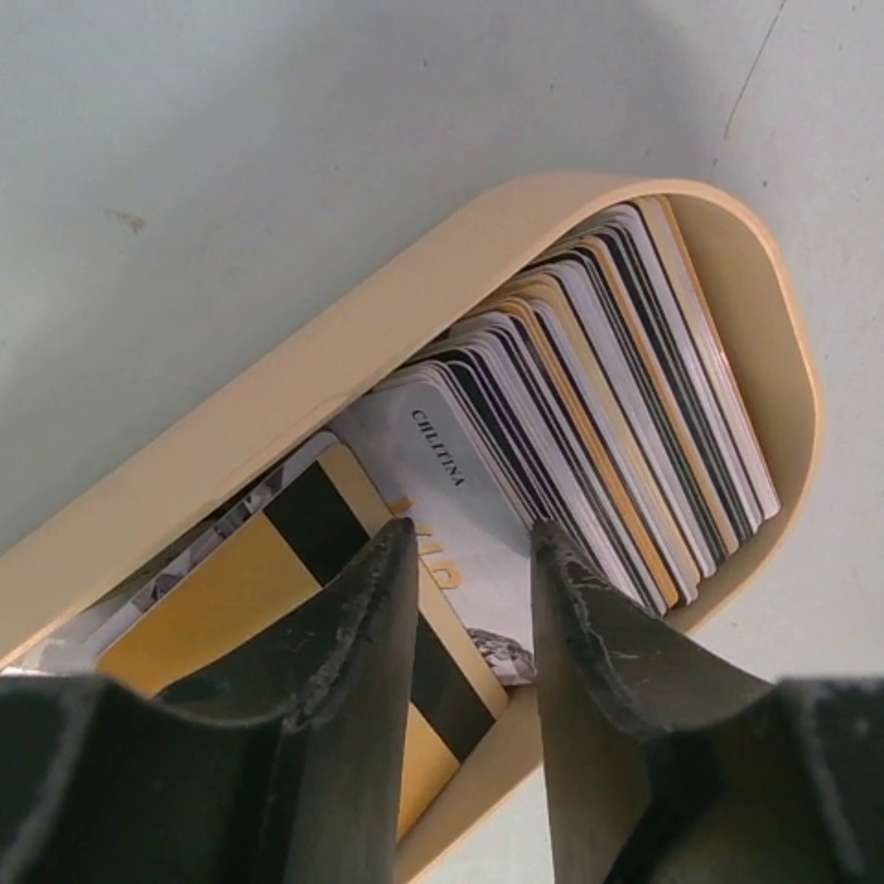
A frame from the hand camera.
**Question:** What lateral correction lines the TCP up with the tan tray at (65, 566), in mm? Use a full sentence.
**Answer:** To line the gripper up with the tan tray at (65, 566), it needs to move 64mm to the left.

